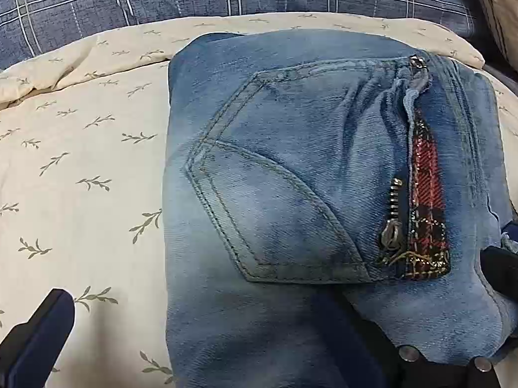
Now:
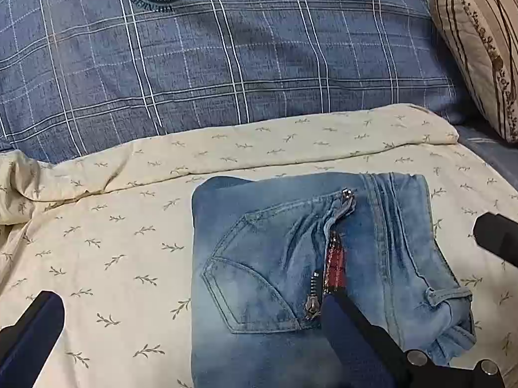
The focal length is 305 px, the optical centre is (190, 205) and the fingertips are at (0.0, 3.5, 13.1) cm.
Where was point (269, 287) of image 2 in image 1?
[315, 200]
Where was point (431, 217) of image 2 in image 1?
[499, 133]
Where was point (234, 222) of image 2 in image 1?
[240, 83]
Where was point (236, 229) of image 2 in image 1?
[245, 94]
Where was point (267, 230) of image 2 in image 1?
[299, 98]
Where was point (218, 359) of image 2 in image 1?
[225, 326]
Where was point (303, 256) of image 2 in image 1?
[374, 147]
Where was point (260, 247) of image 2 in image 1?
[290, 126]
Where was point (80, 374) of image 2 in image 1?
out of view
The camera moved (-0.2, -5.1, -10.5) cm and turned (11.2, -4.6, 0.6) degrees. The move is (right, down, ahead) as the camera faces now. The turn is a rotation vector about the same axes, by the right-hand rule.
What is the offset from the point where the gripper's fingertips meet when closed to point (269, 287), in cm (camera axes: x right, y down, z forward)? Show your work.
In image 1: (315, 200)
Lens distortion: small
With the camera's turn undone = (315, 200) rotated by (-11.2, 4.6, -0.6) degrees = (347, 260)
Shift in x = 347 − 269 = 78 px
Pixels from centre = 347 − 190 = 157 px
Depth = (focal length × move right − pixels from centre × move ahead) / shift = (305 × (-0.2) − 157 × (-10.5)) / 78 = (-61 − (-1648.5)) / 78 = 1587.5 / 78 = 20.4 cm
Right of the camera ≈ 5.6 cm
Down from the camera ≈ 5.8 cm
Offset = (right, down, depth) − fingertips = (5.6, 5.8, 20.4) − (0.0, 3.5, 13.1) = (5.6, 2.3, 7.3) cm
Between the fingers? no
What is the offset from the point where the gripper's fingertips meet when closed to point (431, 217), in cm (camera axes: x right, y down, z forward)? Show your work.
In image 1: (499, 133)
Lens distortion: too large to triangulate
Estimated depth ≈ 22.1 cm
Right of the camera ≈ 22.7 cm
Down from the camera ≈ 1.2 cm
Offset = (right, down, depth) − fingertips = (22.7, 1.2, 22.1) − (0.0, 3.5, 13.1) = (22.7, -2.3, 9.0) cm
Between the fingers? no
